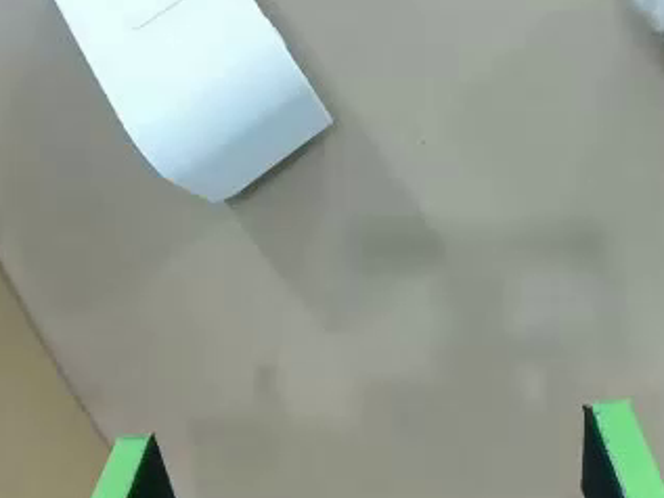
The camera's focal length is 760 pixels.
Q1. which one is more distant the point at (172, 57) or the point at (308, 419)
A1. the point at (308, 419)

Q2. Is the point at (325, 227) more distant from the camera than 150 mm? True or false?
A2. true

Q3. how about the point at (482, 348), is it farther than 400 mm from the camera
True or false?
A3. false

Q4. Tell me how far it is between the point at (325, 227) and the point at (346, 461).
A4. roughly 79 mm

